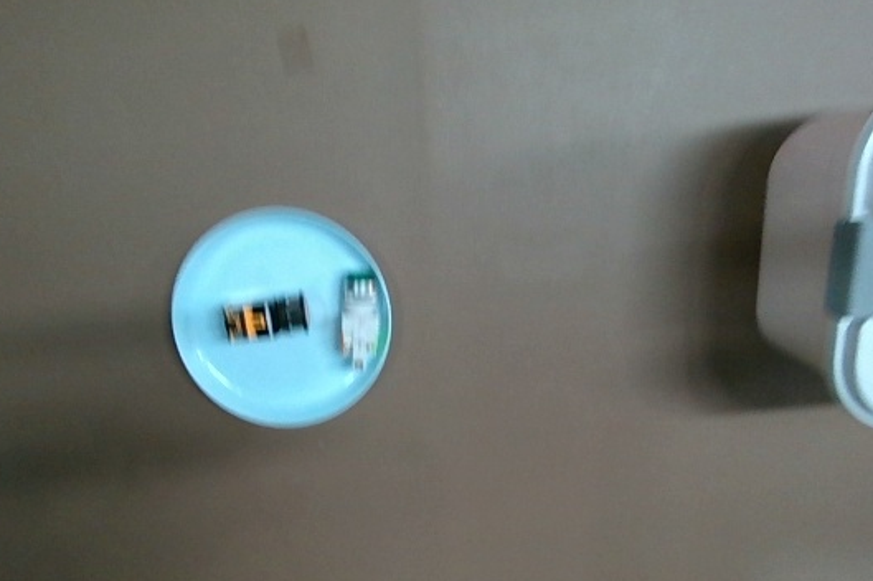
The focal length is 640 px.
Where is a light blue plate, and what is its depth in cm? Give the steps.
Location: (292, 380)
Endpoints: (281, 207), (281, 426)
Apparent size = 426 - 207 = 219 px
Physical size ≈ 19.0 cm
Distance = focal length × physical size / apparent size = 640 × 19.0 / 219 = 55.5 cm
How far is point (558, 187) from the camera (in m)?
0.532
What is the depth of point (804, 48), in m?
0.504
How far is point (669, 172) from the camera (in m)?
0.530
